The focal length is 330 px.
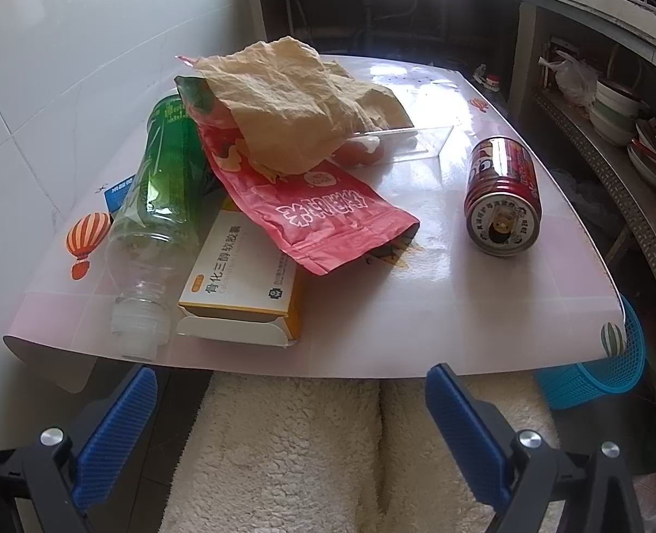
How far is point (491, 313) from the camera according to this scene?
20.0 cm

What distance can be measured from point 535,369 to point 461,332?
0.062m

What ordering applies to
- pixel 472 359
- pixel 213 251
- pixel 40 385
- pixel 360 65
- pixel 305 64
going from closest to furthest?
pixel 472 359 < pixel 213 251 < pixel 305 64 < pixel 40 385 < pixel 360 65

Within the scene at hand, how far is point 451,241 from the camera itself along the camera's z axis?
0.790ft

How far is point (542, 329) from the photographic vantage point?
7.47 inches

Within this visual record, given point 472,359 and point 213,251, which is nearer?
point 472,359

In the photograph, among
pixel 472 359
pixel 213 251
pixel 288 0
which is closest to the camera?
pixel 472 359

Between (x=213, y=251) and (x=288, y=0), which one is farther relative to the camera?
(x=288, y=0)

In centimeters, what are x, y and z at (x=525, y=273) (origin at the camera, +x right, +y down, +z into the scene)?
(15.0, 0.4, 21.9)

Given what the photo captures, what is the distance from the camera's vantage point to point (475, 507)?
15.1cm

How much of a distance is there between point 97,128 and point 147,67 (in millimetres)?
200

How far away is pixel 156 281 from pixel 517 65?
129.7cm

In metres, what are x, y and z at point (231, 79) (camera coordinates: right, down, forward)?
(-0.075, -0.155, 0.232)

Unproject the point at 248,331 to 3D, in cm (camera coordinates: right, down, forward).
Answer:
(-4.4, 3.7, 18.0)

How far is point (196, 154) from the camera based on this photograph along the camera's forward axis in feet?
0.787

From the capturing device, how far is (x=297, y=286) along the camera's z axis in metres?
0.206

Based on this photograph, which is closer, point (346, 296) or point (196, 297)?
point (196, 297)

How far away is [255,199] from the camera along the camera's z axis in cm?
21.3

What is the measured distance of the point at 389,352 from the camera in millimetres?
195

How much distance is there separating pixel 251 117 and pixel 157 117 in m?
0.089

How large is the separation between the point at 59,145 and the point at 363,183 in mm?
411

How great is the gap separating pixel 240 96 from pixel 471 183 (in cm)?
19.2

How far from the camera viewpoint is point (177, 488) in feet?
0.519
